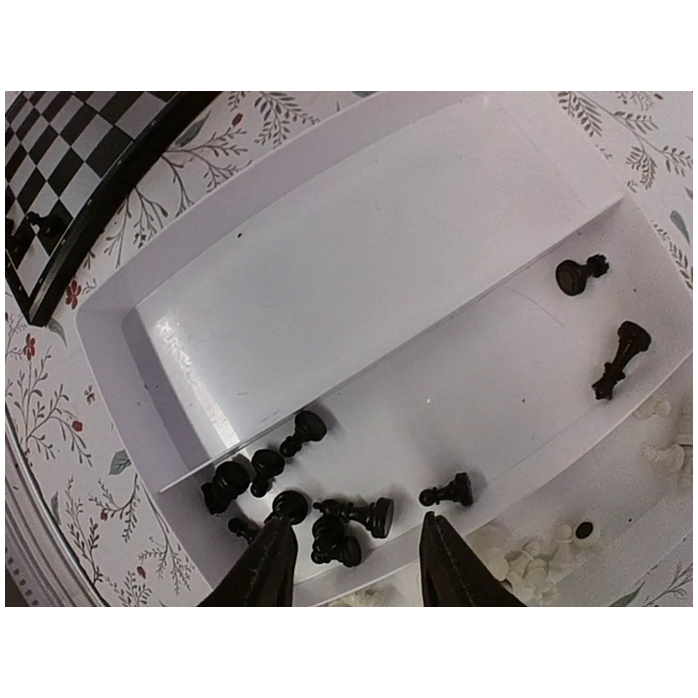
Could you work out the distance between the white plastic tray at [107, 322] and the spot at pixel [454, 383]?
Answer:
My estimate is 18.6 cm.
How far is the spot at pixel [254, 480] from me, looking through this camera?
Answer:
Around 16.6 cm.
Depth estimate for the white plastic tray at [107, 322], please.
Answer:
Looks like 17.4 cm.
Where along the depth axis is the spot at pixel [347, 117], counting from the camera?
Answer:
About 14.7 cm.
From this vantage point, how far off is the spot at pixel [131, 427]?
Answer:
Maybe 15.3 cm.
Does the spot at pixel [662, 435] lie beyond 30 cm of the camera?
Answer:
No.
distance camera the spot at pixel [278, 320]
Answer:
The depth is 17.5 cm.
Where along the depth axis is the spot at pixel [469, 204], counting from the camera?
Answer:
It's roughly 16.8 cm from the lens.
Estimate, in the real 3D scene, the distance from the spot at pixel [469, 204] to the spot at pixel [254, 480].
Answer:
About 17.3 cm.
